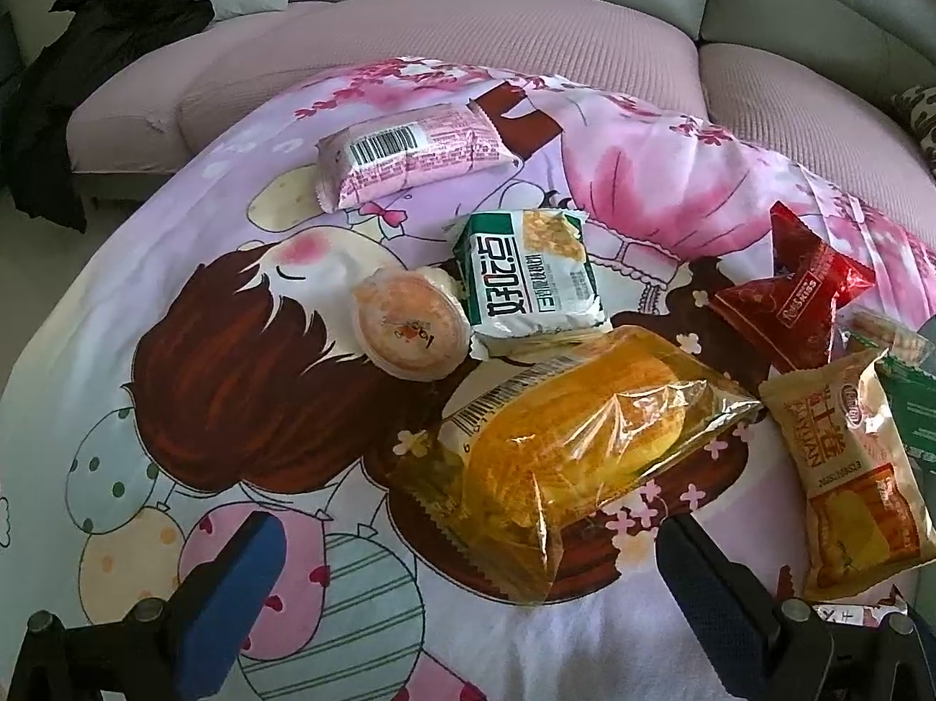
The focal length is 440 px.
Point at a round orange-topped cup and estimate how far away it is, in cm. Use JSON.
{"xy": [408, 328], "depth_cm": 16.3}
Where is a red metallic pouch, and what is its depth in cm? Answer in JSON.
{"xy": [793, 299], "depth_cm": 15.2}
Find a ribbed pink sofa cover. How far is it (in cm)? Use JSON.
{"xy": [470, 26], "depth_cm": 42.2}
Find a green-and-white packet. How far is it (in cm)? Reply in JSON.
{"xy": [527, 270], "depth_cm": 17.1}
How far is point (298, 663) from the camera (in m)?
0.121
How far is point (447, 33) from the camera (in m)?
0.409
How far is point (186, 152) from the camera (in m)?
0.556
